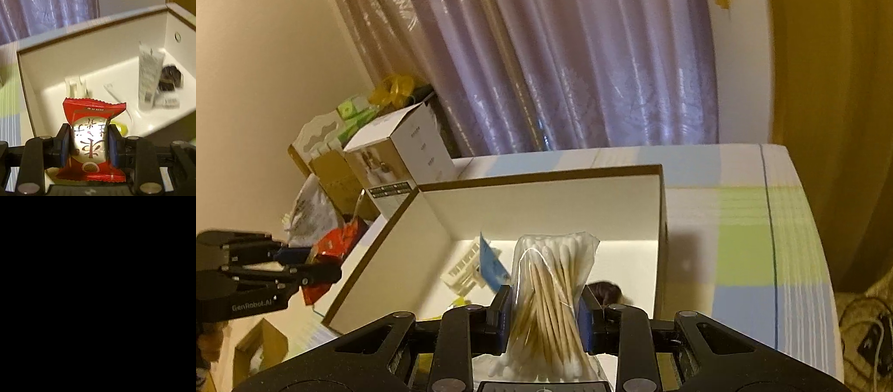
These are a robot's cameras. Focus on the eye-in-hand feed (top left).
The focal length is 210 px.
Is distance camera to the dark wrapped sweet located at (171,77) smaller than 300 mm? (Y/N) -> N.
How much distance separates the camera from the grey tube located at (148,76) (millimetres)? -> 325 mm.
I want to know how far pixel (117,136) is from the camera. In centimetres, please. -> 12.0 cm.
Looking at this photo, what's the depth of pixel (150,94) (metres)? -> 0.352 m.
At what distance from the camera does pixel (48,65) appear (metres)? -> 0.405 m.
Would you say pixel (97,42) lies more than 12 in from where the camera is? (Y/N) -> Y.
